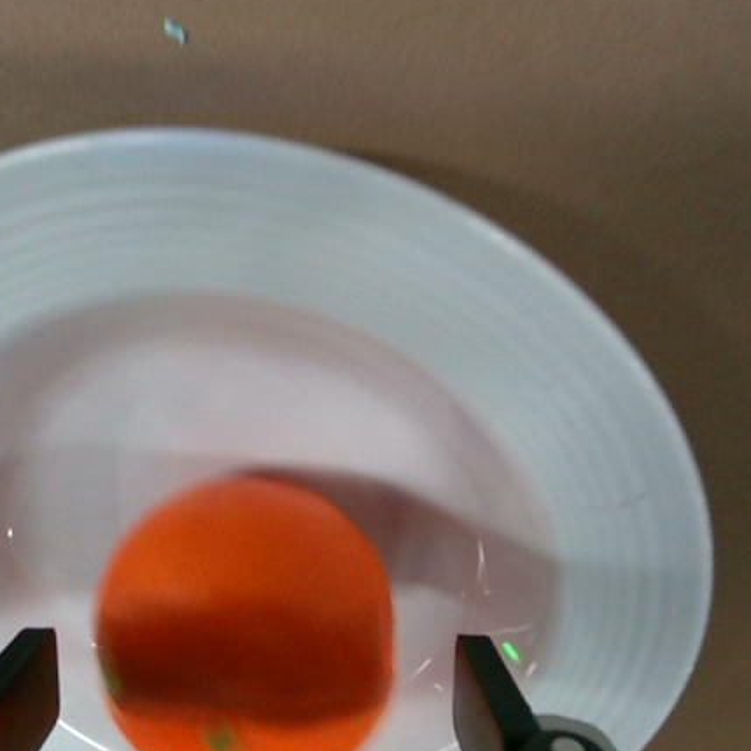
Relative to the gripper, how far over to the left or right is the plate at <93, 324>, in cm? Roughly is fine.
From here, 3 centimeters left.
